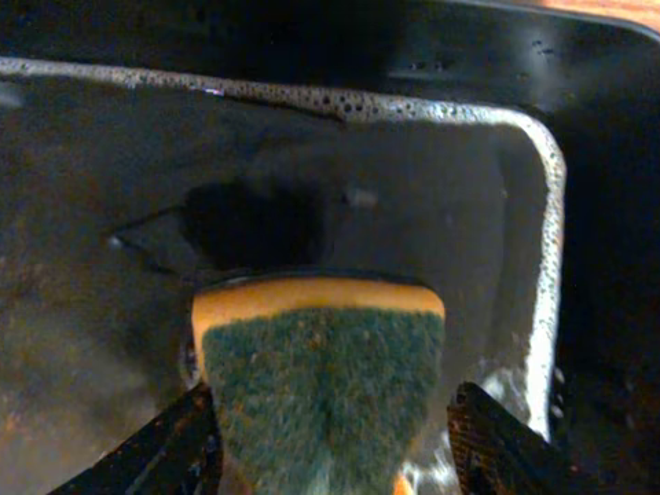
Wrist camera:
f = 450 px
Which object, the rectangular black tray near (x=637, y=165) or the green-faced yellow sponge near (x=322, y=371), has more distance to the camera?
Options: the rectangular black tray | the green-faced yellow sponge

the rectangular black tray

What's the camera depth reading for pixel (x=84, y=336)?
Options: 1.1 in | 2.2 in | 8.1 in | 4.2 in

4.2 in

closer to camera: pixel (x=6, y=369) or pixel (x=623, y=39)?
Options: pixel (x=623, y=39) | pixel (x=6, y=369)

pixel (x=623, y=39)

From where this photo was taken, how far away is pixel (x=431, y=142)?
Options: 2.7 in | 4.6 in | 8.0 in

4.6 in

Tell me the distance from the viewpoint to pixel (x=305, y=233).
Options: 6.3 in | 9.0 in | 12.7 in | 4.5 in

4.5 in

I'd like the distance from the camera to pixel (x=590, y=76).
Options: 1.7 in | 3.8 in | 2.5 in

3.8 in

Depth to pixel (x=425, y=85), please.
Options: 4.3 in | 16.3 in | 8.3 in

4.3 in

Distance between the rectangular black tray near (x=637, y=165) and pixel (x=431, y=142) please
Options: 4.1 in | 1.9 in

1.9 in

